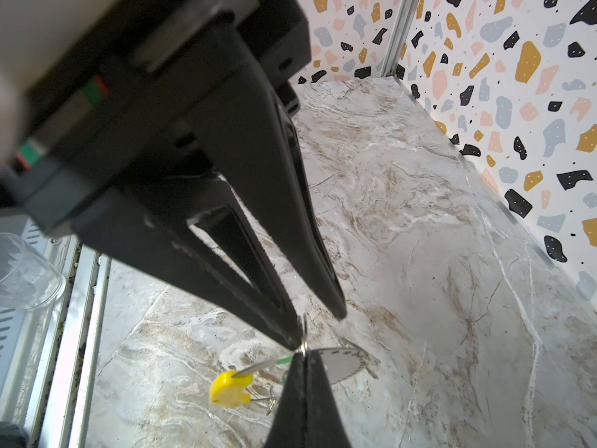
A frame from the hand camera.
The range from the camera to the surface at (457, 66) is 57.6 centimeters.
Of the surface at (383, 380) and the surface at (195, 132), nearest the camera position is the surface at (195, 132).
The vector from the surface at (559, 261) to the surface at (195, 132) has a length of 64.1 centimeters.
